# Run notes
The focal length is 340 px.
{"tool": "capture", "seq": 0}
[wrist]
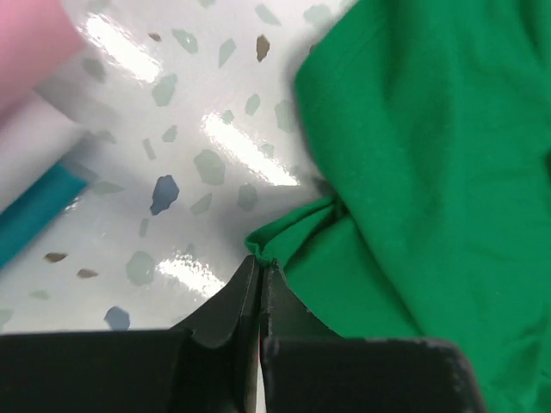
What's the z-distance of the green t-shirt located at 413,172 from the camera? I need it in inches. 8.1
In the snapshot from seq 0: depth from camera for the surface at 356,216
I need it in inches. 7.9
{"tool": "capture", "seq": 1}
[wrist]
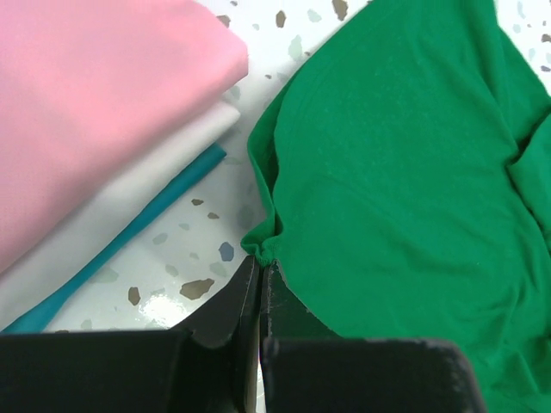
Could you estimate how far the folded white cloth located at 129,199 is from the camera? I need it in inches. 7.7
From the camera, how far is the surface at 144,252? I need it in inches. 9.7
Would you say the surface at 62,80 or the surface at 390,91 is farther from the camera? surface at 390,91
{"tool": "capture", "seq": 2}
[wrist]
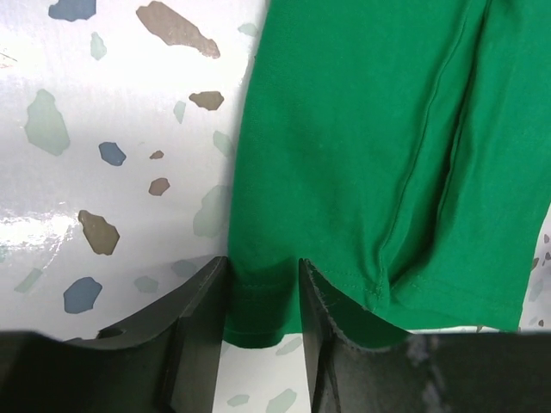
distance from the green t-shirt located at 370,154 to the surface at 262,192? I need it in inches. 2.5
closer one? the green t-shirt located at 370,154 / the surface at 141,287 surface at 141,287
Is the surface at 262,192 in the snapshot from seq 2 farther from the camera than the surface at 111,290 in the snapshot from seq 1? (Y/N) N
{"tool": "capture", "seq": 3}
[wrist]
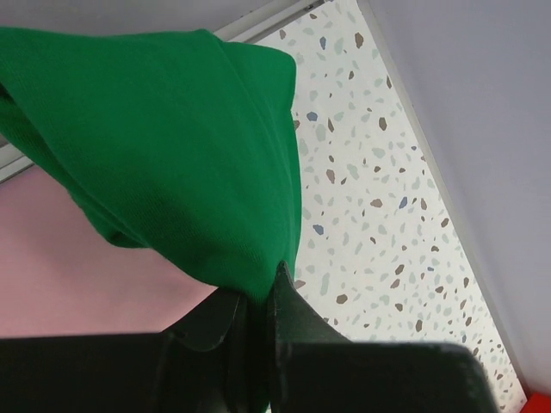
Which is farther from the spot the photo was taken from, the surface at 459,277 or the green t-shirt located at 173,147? surface at 459,277
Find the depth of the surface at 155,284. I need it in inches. 12.0
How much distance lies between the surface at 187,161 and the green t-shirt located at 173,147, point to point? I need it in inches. 0.3
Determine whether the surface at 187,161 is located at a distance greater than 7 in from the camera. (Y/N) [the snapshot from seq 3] N
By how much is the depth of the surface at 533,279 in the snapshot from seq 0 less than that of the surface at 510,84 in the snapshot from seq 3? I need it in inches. 4.2
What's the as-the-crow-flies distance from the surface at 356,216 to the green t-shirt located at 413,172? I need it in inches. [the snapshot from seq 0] 1.8
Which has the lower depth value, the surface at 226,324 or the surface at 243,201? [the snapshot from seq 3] surface at 226,324
